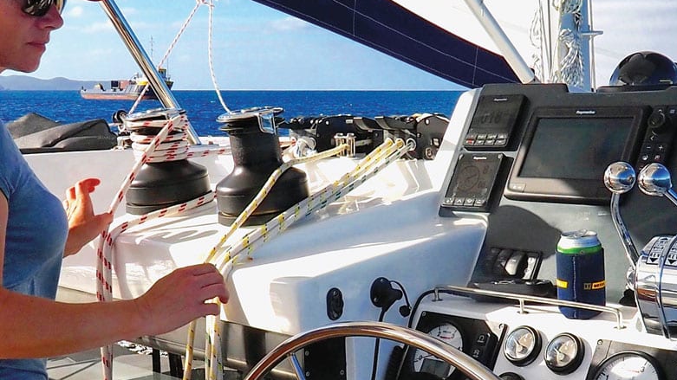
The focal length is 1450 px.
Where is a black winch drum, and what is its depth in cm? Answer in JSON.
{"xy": [256, 167], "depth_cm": 258.5}
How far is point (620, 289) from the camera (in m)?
2.413
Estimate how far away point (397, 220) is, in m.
2.587
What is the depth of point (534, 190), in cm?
253.6
